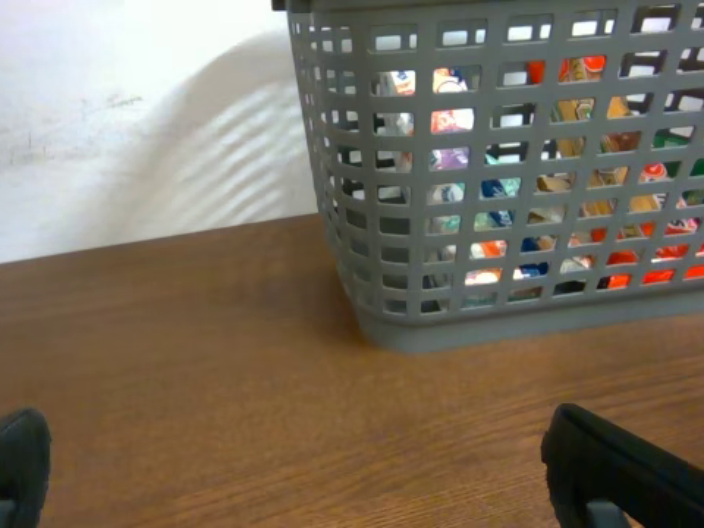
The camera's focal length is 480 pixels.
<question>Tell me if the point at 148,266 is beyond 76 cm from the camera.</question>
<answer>No</answer>
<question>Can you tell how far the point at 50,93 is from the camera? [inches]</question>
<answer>18.9 in</answer>
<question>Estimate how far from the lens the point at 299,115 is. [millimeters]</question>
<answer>580 mm</answer>
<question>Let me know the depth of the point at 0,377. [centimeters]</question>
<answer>36.5 cm</answer>
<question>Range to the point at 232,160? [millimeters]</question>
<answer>579 mm</answer>
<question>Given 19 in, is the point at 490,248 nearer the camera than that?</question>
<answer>Yes</answer>
